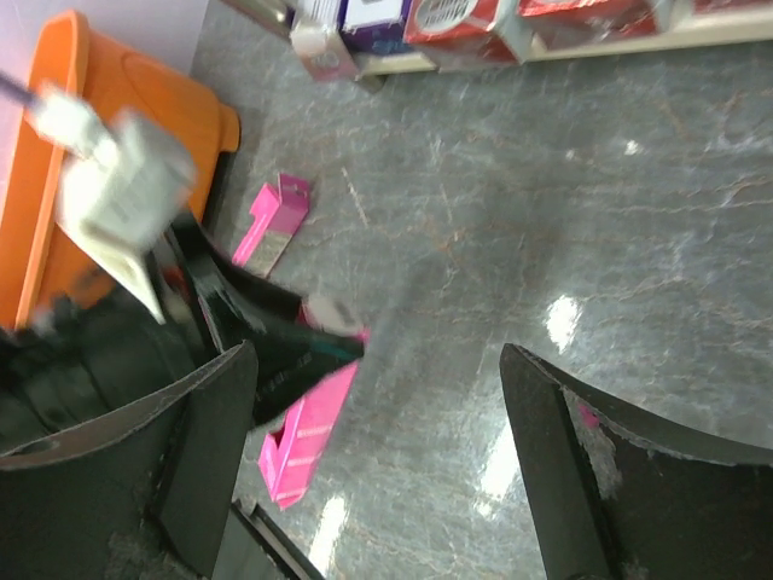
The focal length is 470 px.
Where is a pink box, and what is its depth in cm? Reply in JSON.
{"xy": [280, 208], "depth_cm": 42.7}
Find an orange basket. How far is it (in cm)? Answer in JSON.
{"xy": [98, 69], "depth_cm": 41.4}
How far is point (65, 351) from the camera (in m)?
0.210
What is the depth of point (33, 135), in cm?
59.9
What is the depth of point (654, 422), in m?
0.086
